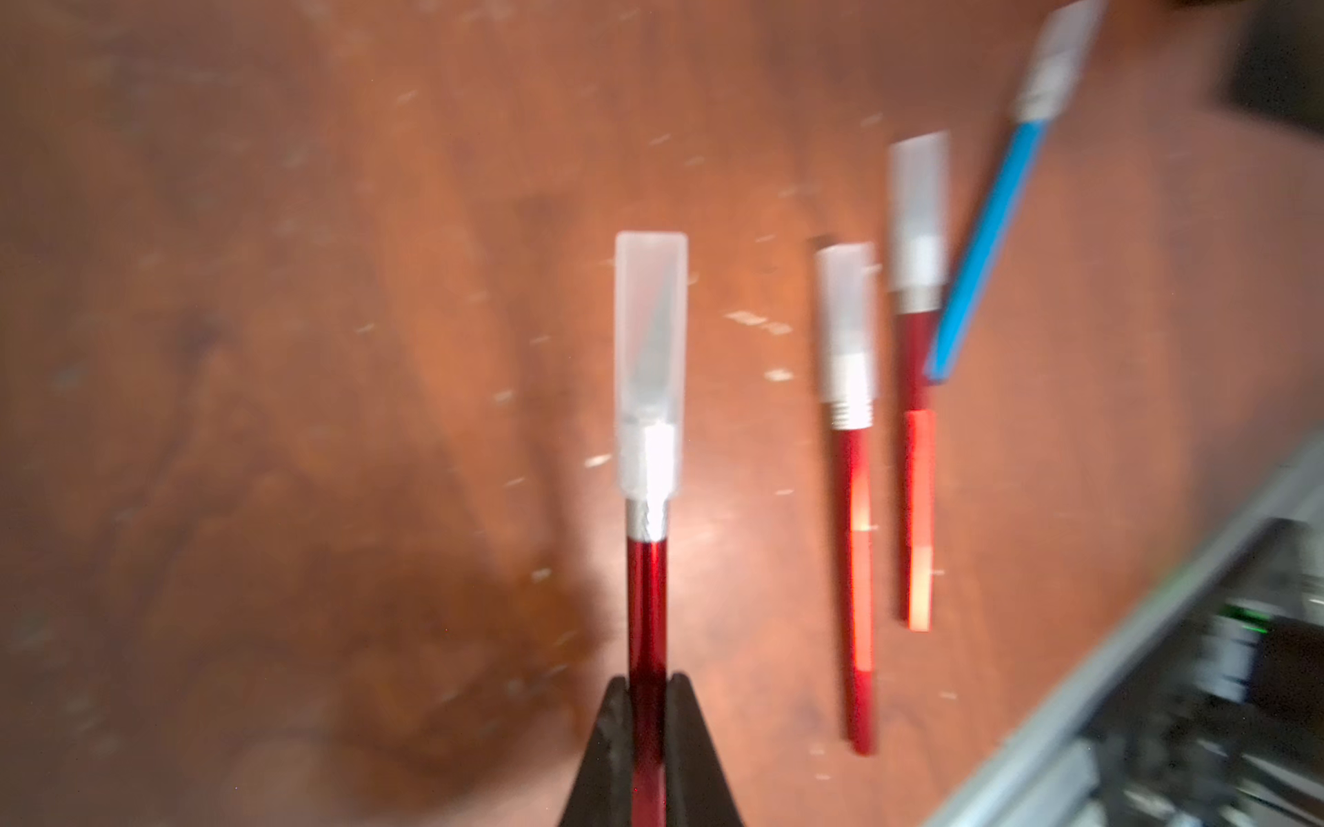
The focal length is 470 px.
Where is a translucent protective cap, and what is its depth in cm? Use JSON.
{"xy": [848, 271], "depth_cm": 14.2}
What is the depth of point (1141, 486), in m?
0.212
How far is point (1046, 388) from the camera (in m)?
0.182
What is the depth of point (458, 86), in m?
0.100
